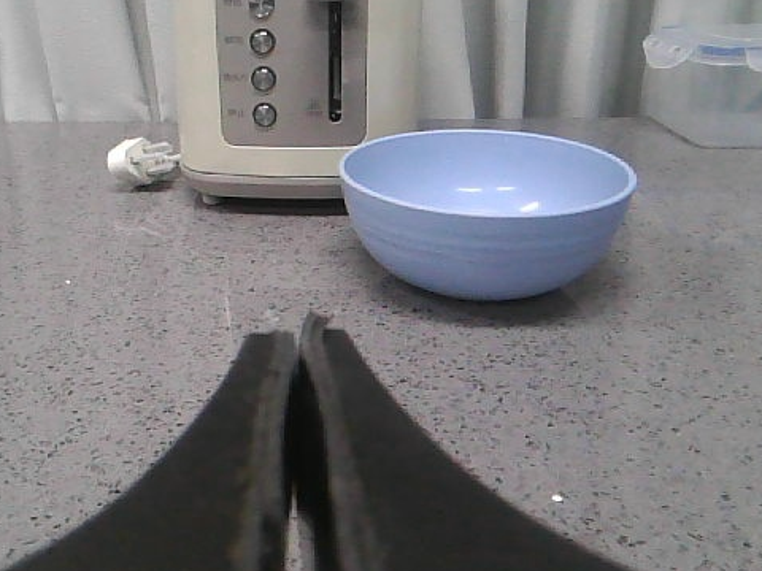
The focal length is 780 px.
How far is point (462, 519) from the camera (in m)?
0.068
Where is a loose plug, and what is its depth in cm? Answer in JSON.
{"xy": [138, 160], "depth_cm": 49.7}
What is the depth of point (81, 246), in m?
0.423
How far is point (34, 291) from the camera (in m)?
0.374
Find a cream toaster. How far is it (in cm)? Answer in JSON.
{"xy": [294, 38], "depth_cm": 42.0}
